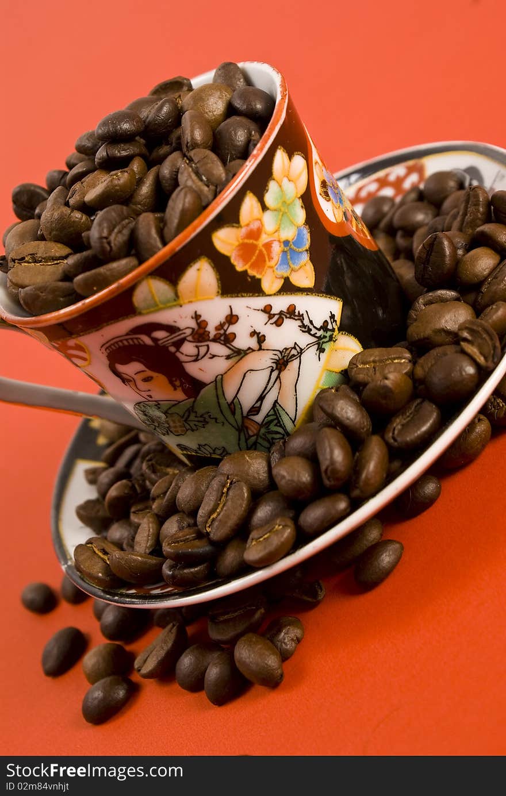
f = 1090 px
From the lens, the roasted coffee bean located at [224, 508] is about 0.180 metres away.
